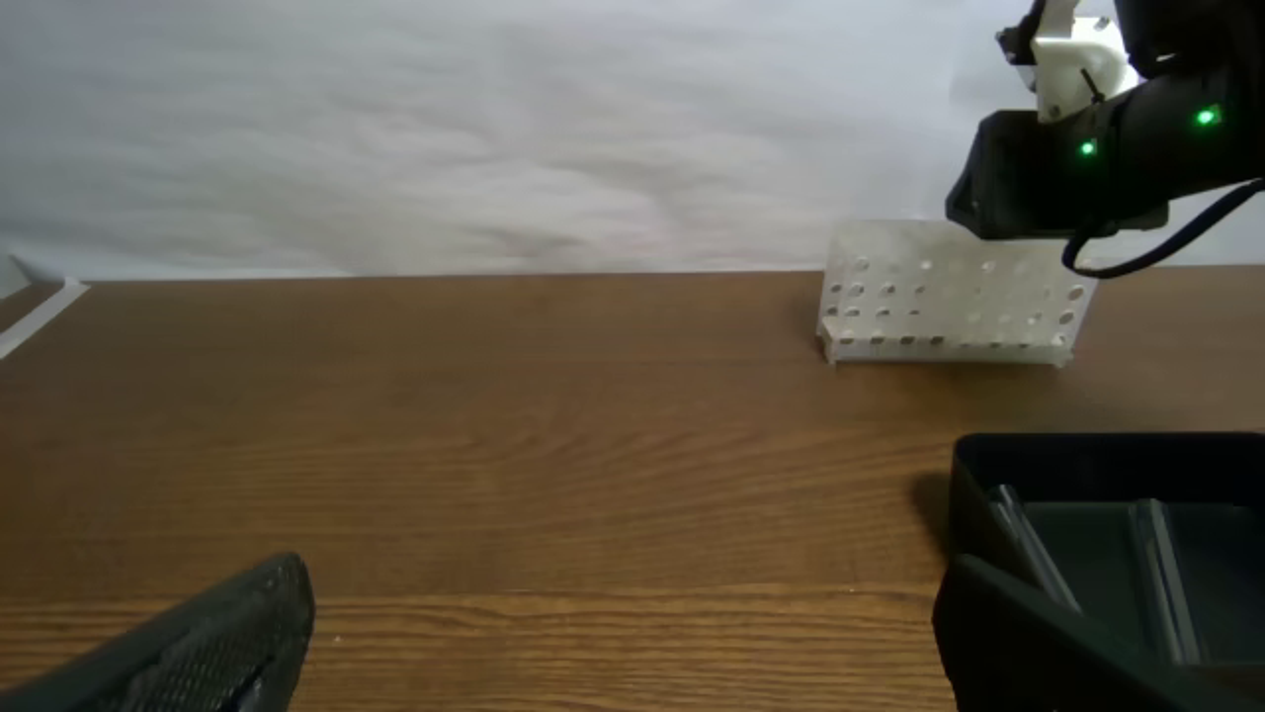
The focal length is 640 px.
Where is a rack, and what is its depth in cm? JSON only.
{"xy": [955, 297], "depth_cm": 45.2}
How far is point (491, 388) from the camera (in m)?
0.460
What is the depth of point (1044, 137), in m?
0.341
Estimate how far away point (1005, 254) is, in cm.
43.6
